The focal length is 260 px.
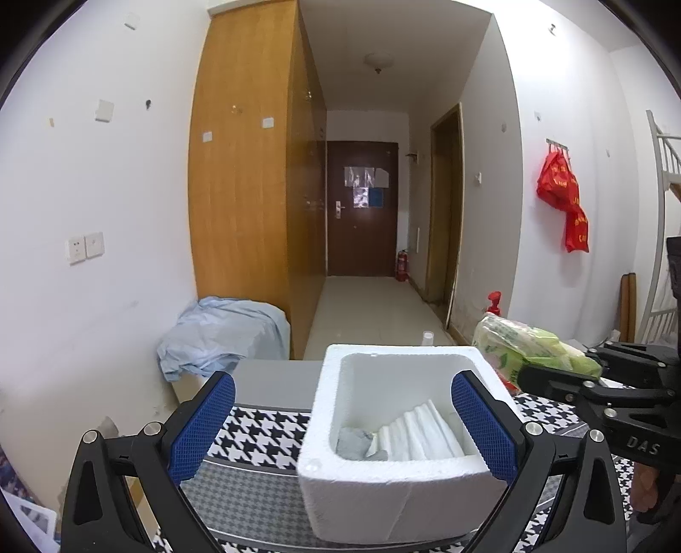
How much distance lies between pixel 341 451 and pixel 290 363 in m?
0.328

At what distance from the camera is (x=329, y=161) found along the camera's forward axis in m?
3.420

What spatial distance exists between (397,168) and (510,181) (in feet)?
8.347

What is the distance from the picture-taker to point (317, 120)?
7.570 feet

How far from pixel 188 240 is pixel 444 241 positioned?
242.7cm

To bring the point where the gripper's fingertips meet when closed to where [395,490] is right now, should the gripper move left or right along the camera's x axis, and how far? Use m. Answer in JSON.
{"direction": "right", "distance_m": 0.034}

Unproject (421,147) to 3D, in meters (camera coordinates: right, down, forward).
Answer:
(0.978, -1.845, 2.790)

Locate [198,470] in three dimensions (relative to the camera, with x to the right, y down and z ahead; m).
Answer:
(-0.197, 0.239, 0.260)

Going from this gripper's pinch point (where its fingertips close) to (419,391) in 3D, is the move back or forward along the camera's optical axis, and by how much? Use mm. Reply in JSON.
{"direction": "forward", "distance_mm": 158}

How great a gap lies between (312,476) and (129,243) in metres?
1.147

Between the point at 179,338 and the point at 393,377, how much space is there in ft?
3.744

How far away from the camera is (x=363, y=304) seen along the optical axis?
2877mm

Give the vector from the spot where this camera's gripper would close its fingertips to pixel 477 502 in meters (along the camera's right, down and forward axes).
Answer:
(0.109, 0.132, 0.010)

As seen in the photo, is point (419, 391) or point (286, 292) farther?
point (286, 292)

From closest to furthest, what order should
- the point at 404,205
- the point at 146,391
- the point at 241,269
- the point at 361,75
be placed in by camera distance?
the point at 146,391 → the point at 241,269 → the point at 361,75 → the point at 404,205

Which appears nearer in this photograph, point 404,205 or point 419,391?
point 419,391

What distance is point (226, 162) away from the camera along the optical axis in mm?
1168

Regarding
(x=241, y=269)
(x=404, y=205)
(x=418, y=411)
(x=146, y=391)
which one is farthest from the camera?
(x=404, y=205)

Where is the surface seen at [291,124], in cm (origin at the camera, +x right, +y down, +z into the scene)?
(-28.2, -94.2, 119.9)

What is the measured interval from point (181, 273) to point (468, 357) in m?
1.422

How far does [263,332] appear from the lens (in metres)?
1.191

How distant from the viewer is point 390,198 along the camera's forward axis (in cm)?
358.3

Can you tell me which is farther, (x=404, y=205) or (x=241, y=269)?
(x=404, y=205)

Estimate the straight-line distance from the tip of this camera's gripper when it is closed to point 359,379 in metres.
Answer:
0.171

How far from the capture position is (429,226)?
9.053 ft

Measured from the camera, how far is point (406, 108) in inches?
115.28

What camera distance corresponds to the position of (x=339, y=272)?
155.49 inches
